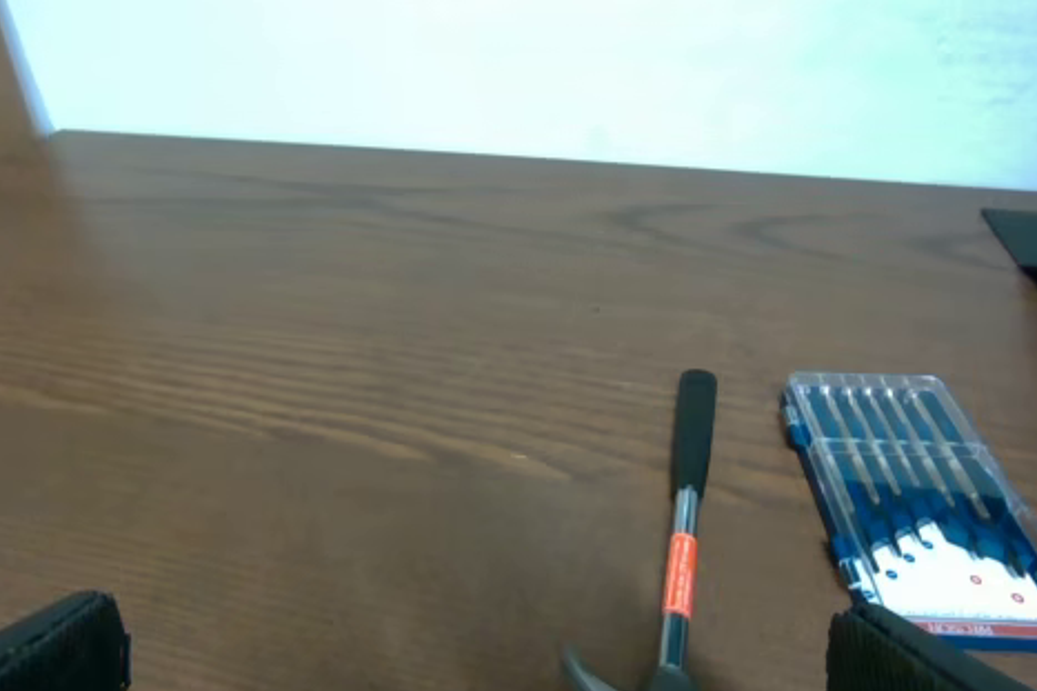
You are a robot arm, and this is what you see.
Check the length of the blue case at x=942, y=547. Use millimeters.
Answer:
About 132mm.
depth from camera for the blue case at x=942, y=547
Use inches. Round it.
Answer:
About 10in.
